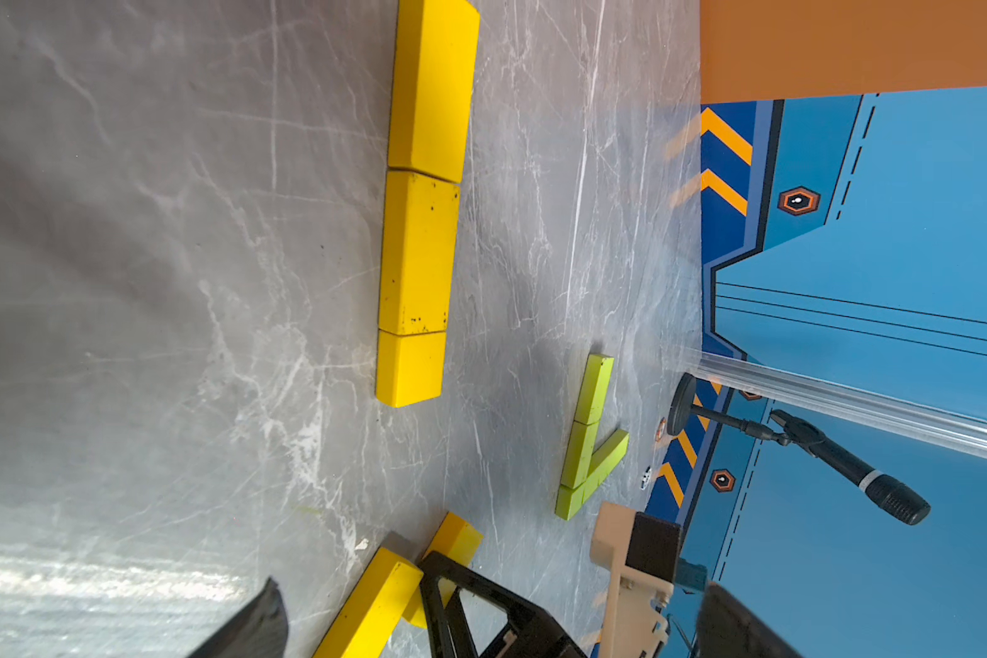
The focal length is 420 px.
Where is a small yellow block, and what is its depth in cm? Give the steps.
Pixel: (410, 355)
Endpoints: (408, 403), (412, 336)
Size in pixels = sqrt((412 - 408)**2 + (403 - 336)**2) = 67 px
Real size ~ 2.9 cm
Distance = focal length * real size / size in pixels = 420 * 2.9 / 67 = 18.2 cm
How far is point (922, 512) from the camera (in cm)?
56.4
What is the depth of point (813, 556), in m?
0.75
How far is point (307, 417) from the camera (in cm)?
16.7
